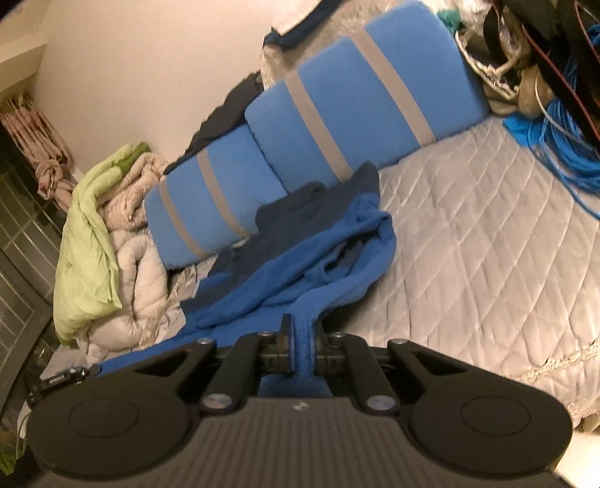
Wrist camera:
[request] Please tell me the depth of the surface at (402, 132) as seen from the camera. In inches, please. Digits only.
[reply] 23.7
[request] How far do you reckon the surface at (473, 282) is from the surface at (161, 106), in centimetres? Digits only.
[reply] 139.5
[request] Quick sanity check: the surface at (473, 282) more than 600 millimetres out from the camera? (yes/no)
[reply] No.
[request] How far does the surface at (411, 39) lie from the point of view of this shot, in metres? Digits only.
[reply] 0.472
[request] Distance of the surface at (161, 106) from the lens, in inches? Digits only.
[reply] 43.1
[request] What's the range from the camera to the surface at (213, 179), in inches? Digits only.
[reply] 34.1
